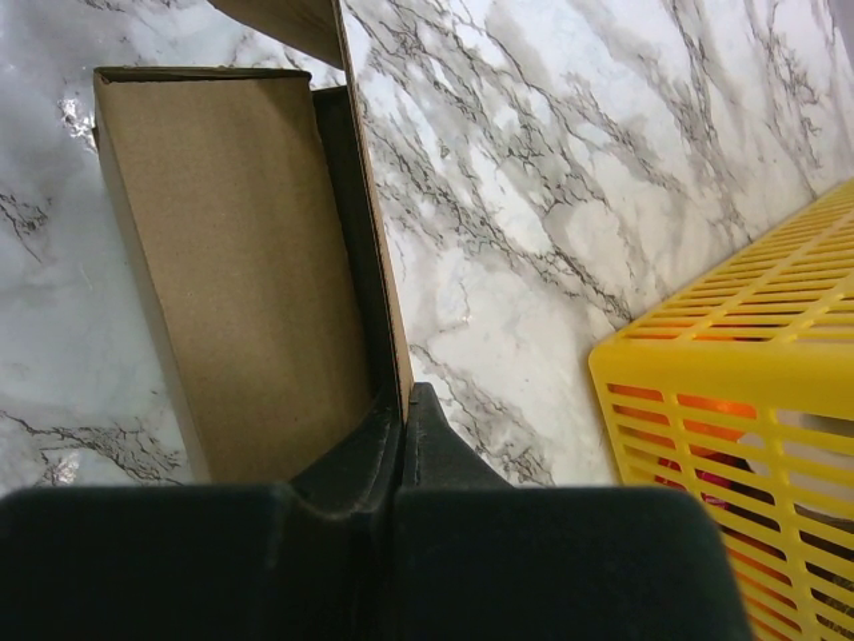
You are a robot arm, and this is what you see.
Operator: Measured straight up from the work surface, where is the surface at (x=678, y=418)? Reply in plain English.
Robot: Relative to the work surface, the height of the surface at (x=678, y=418) is 7.0 cm.
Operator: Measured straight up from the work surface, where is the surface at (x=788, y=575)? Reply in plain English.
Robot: The surface at (x=788, y=575) is 11.2 cm above the work surface.
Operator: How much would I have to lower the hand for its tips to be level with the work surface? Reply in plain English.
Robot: The fingertips are 10.1 cm off the work surface.
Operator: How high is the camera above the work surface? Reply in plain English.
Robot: The lens's height over the work surface is 23.2 cm.
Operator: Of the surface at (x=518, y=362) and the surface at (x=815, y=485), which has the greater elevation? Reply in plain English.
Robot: The one that's higher is the surface at (x=815, y=485).
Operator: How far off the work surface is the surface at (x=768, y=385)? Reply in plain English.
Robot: The surface at (x=768, y=385) is 12.0 cm above the work surface.
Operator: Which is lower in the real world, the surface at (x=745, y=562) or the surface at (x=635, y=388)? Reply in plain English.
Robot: Of the surface at (x=745, y=562) and the surface at (x=635, y=388), the surface at (x=635, y=388) is lower.
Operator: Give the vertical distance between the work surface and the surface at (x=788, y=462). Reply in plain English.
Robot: Measured up from the work surface, the surface at (x=788, y=462) is at 12.3 cm.
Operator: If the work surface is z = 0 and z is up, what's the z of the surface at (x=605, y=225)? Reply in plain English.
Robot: Relative to the work surface, the height of the surface at (x=605, y=225) is 0.0 cm.
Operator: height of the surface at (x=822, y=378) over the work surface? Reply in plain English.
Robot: Relative to the work surface, the height of the surface at (x=822, y=378) is 14.0 cm.
